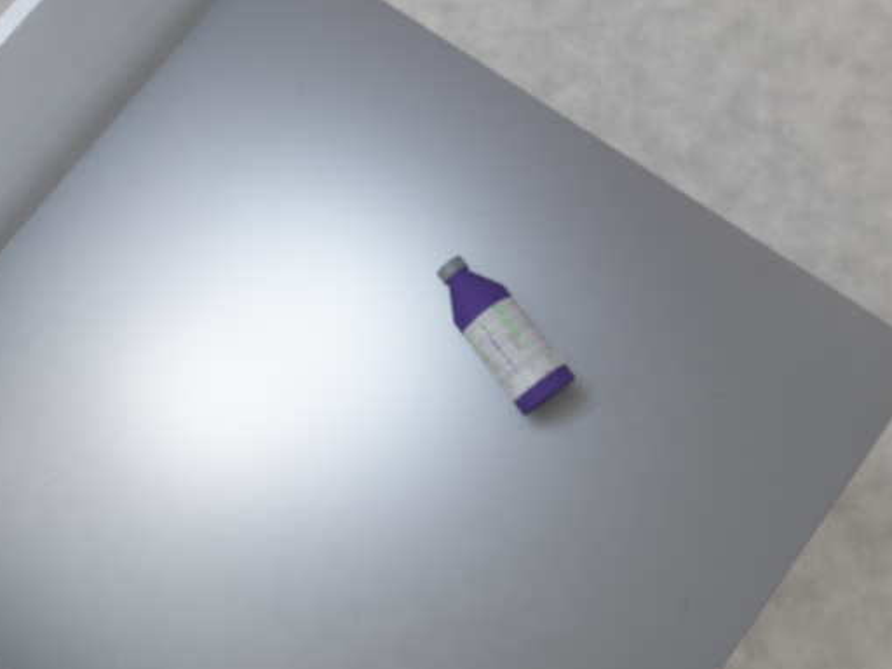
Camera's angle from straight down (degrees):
13
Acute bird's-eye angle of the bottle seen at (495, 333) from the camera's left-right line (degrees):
54
